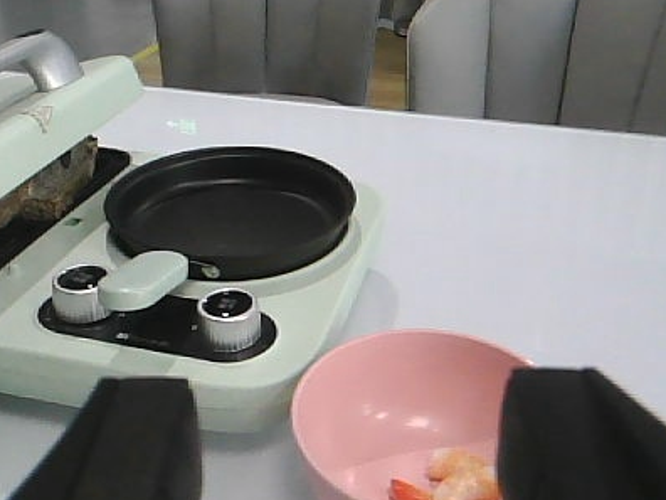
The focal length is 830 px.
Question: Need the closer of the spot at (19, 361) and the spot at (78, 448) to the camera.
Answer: the spot at (78, 448)

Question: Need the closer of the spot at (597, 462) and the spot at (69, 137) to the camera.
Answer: the spot at (597, 462)

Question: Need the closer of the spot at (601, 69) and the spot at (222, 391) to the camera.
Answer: the spot at (222, 391)

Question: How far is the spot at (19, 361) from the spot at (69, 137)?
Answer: 15.5 cm

